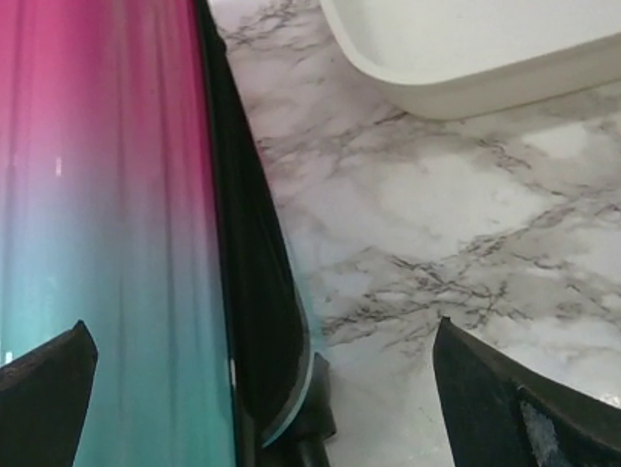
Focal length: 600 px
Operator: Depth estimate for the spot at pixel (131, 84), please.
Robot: About 24.8 centimeters.
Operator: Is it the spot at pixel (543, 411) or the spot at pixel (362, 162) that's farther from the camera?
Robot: The spot at pixel (362, 162).
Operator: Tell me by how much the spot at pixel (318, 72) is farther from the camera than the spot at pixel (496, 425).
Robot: About 37.9 centimeters.
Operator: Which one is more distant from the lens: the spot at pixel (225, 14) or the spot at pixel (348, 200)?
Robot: The spot at pixel (225, 14).
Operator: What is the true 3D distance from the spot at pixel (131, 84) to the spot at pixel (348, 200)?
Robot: About 21.3 centimeters.
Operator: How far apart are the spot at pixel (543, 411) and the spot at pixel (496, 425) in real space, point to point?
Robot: About 1.7 centimeters.
